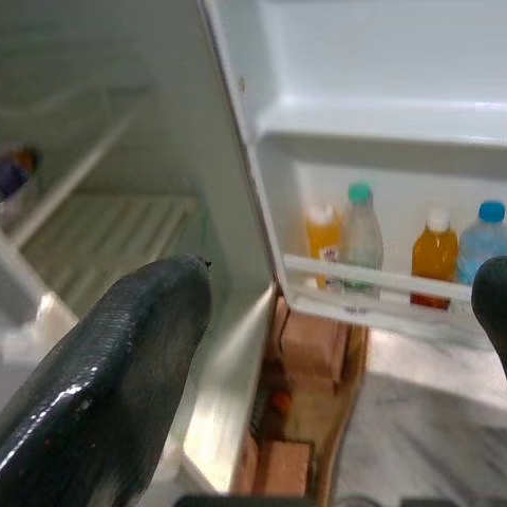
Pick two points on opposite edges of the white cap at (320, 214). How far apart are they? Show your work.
Real span ≈ 3.9 cm
Edges: (307, 214), (334, 214)
Span in the image = 334 - 307 = 27 px
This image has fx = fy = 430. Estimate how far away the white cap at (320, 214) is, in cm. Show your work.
Distance = focal length * real span / span in the image = 430 * 3.9 / 27 = 62.1 cm
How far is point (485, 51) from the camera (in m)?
0.42
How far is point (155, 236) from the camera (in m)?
0.58
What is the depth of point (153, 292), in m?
0.07
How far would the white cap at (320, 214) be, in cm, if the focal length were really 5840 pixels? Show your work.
Distance = focal length * real span / span in the image = 5840 * 3.9 / 27 = 843.6 cm
